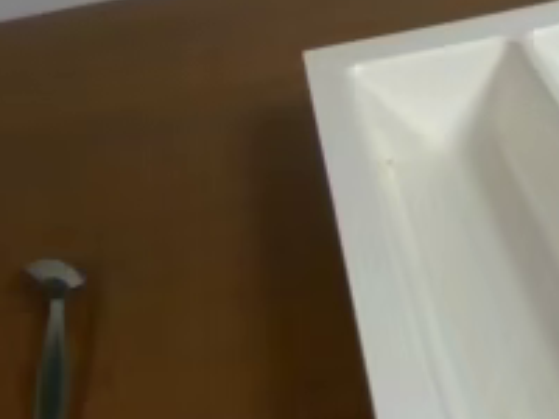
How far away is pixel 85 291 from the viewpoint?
15.15 inches

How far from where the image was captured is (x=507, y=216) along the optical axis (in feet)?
1.24

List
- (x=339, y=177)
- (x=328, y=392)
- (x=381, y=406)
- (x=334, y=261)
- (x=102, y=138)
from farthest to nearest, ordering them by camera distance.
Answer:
(x=102, y=138) > (x=334, y=261) > (x=339, y=177) > (x=328, y=392) > (x=381, y=406)

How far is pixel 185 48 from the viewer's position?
0.54 meters

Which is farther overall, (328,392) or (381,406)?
(328,392)

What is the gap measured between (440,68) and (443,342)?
0.13 metres

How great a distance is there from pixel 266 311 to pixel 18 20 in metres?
0.36

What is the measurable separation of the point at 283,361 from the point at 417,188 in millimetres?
109

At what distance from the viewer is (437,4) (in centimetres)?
52.5

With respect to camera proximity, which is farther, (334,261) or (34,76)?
(34,76)

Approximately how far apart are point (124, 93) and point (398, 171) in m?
0.18

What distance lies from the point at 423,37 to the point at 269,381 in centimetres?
17.0

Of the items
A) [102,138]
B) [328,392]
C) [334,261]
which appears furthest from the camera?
[102,138]

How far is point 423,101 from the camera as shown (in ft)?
1.33

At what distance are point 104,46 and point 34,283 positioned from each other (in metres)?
0.22

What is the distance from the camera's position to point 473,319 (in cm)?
33.8

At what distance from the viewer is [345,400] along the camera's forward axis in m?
0.32

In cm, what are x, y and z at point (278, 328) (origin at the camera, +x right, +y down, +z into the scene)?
(-0.1, 4.4, 34.8)

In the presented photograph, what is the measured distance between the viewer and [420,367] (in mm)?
266

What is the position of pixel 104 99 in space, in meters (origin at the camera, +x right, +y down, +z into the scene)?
(-0.099, -0.063, 0.512)

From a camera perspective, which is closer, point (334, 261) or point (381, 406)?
point (381, 406)

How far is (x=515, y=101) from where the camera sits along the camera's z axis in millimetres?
395

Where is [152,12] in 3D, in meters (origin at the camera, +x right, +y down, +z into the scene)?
(-0.085, -0.131, 0.593)
